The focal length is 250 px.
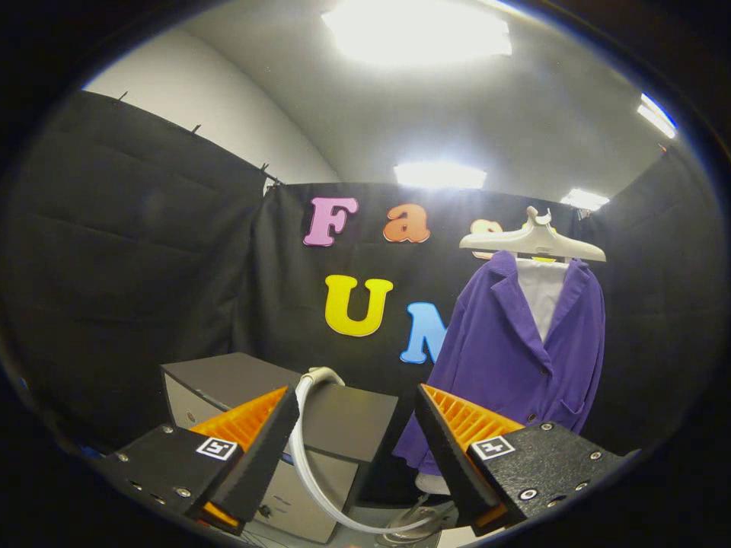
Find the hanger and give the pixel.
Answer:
[531, 241]

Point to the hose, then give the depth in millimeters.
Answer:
[299,452], 266 millimeters

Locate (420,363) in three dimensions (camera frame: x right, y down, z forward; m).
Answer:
(0.239, 0.434, 0.982)

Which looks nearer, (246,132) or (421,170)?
(246,132)

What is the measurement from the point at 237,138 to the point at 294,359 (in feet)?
5.16

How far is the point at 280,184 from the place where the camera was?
1.34 metres

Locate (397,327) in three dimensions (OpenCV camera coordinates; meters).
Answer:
(0.138, 0.266, 1.053)

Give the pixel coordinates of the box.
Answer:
[318,426]

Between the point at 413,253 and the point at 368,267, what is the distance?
0.714ft

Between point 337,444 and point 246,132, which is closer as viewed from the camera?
point 337,444

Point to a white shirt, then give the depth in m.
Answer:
(541, 292), 0.424 m

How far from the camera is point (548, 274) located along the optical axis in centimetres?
42.5

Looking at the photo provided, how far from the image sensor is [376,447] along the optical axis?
301 mm

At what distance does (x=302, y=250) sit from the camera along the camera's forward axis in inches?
46.50

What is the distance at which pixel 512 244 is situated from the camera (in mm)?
487

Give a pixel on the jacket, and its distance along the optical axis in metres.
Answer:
(517, 357), 0.391 metres

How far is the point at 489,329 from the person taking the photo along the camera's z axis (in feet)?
1.41

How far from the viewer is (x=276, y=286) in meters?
1.12

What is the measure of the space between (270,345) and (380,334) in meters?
0.51

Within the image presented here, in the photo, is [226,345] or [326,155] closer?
[226,345]

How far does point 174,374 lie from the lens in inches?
15.81

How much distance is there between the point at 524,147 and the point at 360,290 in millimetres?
2464
